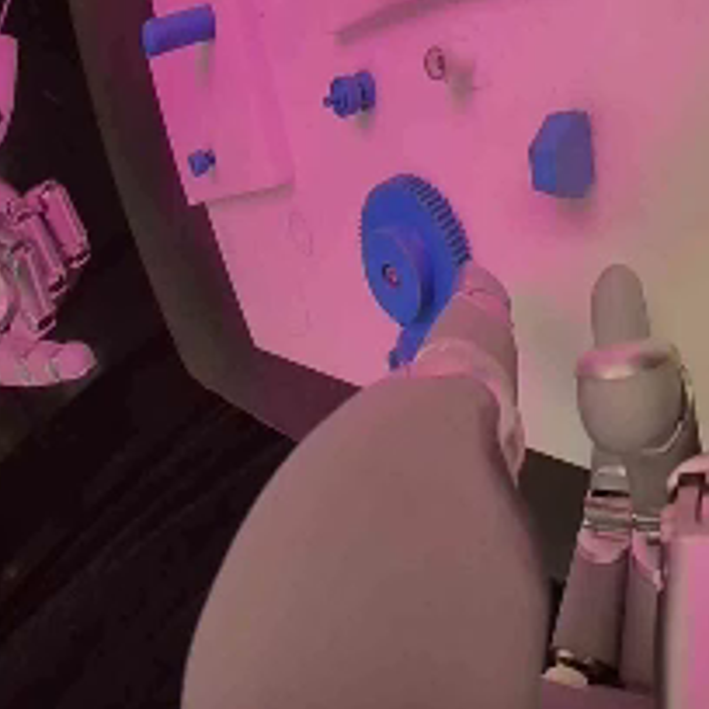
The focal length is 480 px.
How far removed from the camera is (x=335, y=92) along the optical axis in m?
0.194

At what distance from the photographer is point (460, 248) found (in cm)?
18.9

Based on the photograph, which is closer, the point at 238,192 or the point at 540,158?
the point at 540,158

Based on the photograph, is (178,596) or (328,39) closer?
(328,39)

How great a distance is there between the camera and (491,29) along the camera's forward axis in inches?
5.68

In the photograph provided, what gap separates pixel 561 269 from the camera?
0.531 ft

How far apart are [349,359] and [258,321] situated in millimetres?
124

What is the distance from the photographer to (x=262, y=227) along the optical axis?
1.076 ft

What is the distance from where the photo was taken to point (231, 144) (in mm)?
286

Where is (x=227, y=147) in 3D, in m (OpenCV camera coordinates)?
(-0.083, -0.101, 0.292)

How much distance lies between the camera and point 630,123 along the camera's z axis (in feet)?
0.394

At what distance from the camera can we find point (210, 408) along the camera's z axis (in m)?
1.326

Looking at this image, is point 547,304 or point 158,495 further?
point 158,495

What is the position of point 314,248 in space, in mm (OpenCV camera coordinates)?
(-25, -50, 288)

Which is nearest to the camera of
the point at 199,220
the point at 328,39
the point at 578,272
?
the point at 578,272

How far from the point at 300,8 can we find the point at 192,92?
118mm

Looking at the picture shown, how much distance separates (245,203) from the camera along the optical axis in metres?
0.332

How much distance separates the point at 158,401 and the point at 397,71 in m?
1.344

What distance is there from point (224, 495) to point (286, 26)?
2.710ft

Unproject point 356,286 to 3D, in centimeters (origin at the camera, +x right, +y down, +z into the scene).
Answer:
(0.0, -3.0, 27.1)

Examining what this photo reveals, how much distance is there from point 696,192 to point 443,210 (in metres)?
0.100

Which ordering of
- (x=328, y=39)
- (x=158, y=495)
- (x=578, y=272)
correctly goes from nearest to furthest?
(x=578, y=272) → (x=328, y=39) → (x=158, y=495)

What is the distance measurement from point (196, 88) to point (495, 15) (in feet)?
0.713
